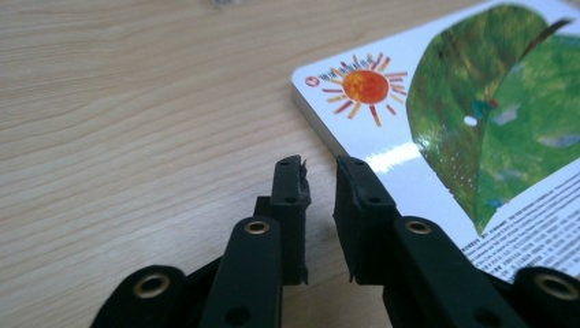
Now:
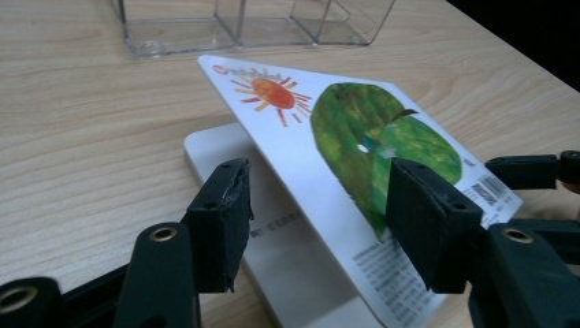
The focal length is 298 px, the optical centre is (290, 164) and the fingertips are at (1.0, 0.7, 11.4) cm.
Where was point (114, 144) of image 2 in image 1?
[209, 93]
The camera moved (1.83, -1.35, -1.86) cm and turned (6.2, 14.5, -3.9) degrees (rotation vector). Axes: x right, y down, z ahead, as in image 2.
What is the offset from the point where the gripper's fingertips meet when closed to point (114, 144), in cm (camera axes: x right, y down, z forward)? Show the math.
Same point in image 1: (209, 93)
Lens distortion: small
With the camera's turn undone = (209, 93) rotated by (-6.2, -14.5, 3.9) degrees = (128, 112)
Parallax in y = 112 - 144 = -32 px
Pixels from centre = 112 - 164 = -52 px
Depth = (focal length * move down - pixels from centre * move ahead) / parallax = (298 * (-1.35) - (-52) * (-1.86)) / (-32) = (-402.3 - 96.72) / (-32) = -499.02 / (-32) = 15.6 cm
Right of the camera = (x - centre x) * depth / focal length = (114 - 290) * 15.6 / 298 = -9.2 cm
Down from the camera = (y - centre y) * depth / focal length = (144 - 164) * 15.6 / 298 = -1.0 cm
Offset = (right, down, depth) - fingertips = (-9.2, -1.0, 15.6) - (1.0, 0.7, 11.4) = (-10.2, -1.7, 4.2) cm
Would the fingertips close on that exact spot? no
